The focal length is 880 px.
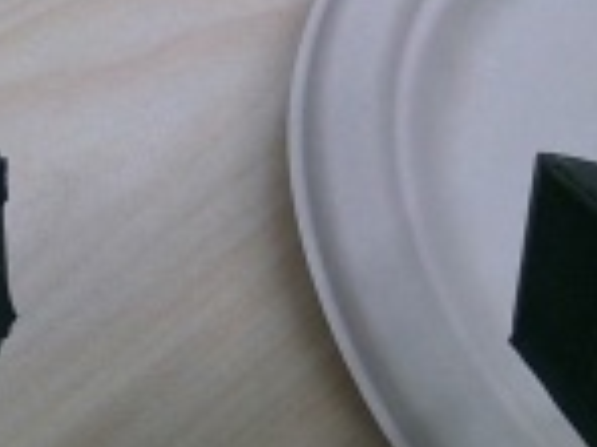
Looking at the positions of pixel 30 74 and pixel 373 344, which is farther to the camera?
pixel 30 74

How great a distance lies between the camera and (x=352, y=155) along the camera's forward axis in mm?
146

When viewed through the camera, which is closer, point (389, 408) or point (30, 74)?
point (389, 408)

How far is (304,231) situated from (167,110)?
0.037 m

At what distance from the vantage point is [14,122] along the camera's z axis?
0.147 metres

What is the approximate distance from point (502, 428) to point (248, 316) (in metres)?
0.041

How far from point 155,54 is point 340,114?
38 mm

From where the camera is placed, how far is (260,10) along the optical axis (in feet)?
0.553

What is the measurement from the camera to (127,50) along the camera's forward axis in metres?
0.158

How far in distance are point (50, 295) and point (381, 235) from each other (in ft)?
0.174

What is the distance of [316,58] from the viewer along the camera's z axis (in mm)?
151

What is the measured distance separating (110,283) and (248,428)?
0.031 meters

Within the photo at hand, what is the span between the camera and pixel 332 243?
13.6cm

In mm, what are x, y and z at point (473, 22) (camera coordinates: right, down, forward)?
(34, -40, 175)

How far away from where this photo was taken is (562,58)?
0.176 metres

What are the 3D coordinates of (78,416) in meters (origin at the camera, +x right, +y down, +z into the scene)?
(-0.032, 0.028, 0.127)

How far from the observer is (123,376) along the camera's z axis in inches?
5.13

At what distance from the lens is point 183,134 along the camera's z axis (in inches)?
5.98

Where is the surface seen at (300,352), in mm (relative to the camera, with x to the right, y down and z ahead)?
(0, 20, 138)

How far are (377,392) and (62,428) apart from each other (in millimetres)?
45
